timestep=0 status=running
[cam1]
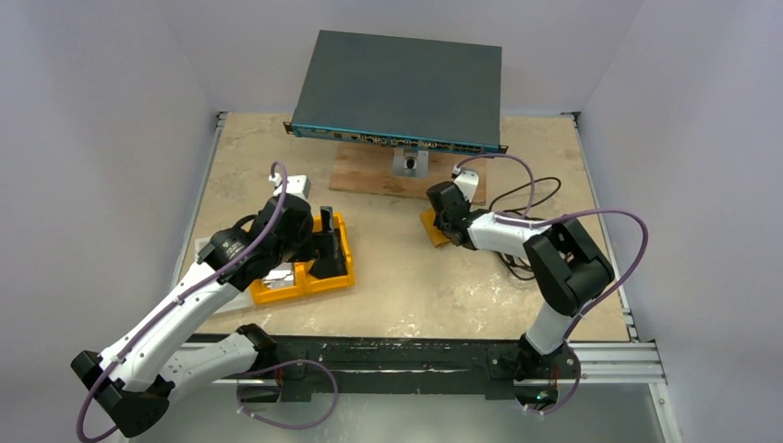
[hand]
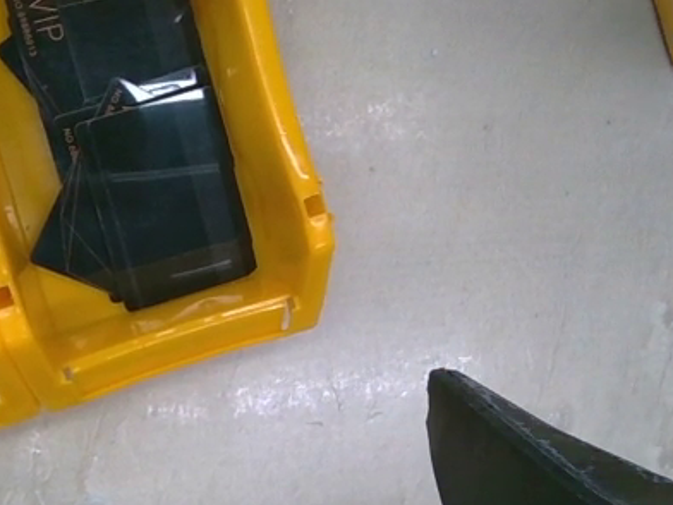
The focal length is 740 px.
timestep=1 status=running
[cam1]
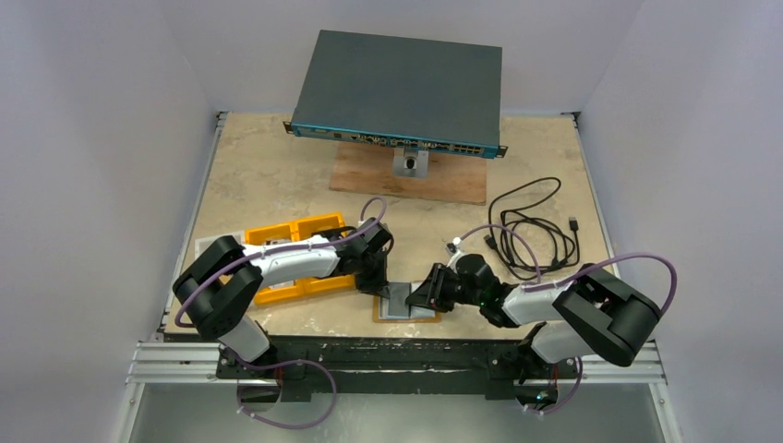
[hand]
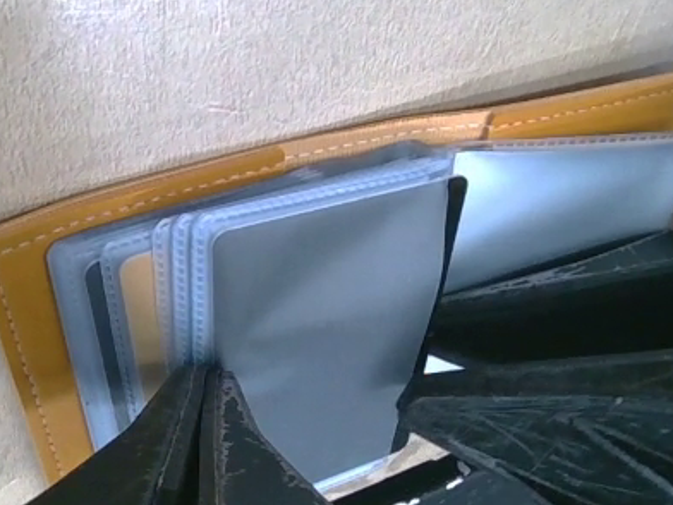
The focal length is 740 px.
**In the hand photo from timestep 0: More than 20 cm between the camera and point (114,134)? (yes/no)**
Yes.

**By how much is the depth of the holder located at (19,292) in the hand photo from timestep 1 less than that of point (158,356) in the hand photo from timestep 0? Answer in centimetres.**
16.5 cm.

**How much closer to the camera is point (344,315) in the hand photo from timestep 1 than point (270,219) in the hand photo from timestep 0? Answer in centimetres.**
14.3 cm.

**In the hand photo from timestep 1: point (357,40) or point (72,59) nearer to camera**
Point (72,59).

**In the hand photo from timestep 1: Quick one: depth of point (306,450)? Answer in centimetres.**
17.5 cm.

